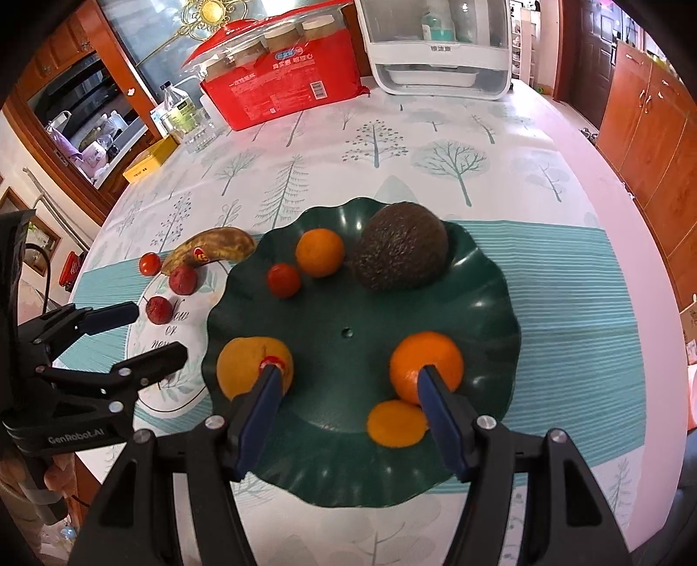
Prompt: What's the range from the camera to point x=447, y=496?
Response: approx. 13.7 centimeters

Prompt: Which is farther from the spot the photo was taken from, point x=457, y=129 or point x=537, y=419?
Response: point x=457, y=129

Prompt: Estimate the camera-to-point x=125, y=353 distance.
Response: approx. 25.9 centimeters

